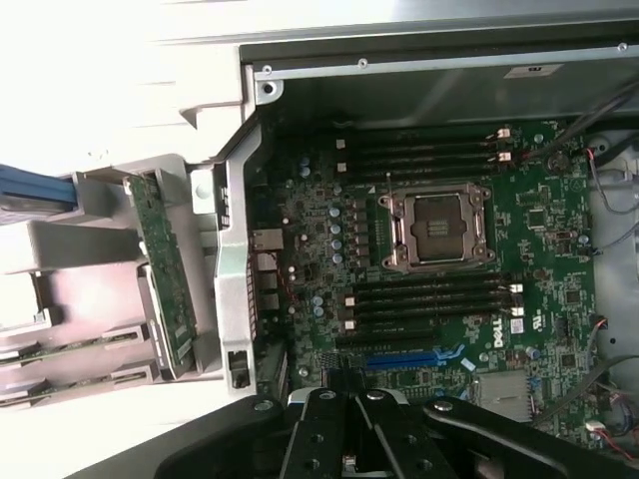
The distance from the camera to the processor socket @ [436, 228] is 35.2 cm.
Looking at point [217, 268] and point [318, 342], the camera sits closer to point [217, 268].
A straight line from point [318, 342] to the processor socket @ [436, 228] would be 14.9 cm long.
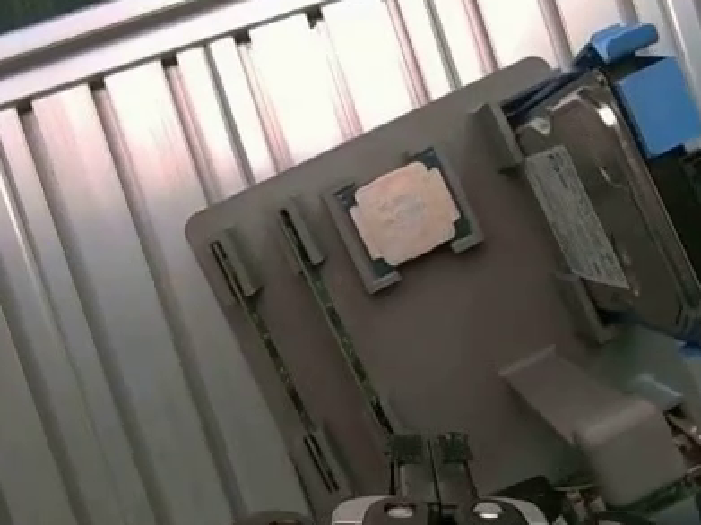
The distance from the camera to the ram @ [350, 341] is 36.5 cm.
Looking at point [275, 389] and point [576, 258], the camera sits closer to point [576, 258].
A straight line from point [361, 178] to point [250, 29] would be 9.9 cm long.
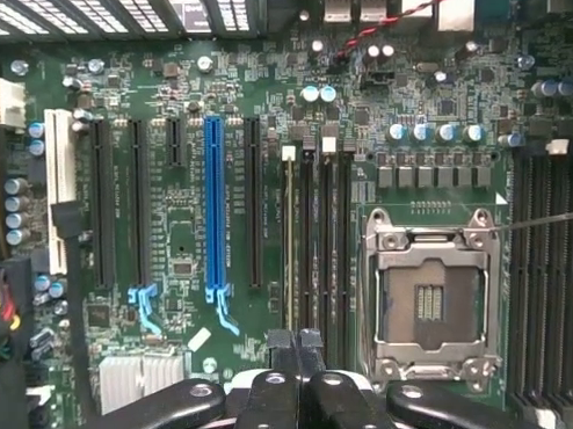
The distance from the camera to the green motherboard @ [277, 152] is 25.0 cm.
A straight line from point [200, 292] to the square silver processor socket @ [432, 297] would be 12.9 cm long.
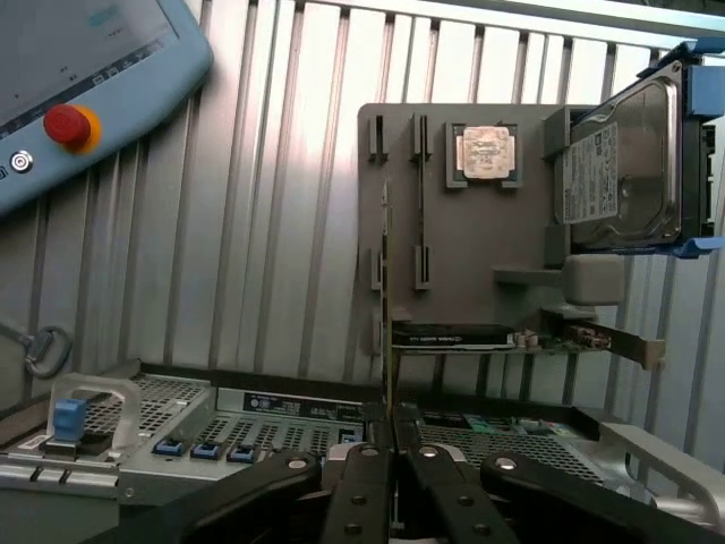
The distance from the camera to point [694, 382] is 40.3 cm.
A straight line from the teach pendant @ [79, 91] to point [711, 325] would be 57.8 cm long.
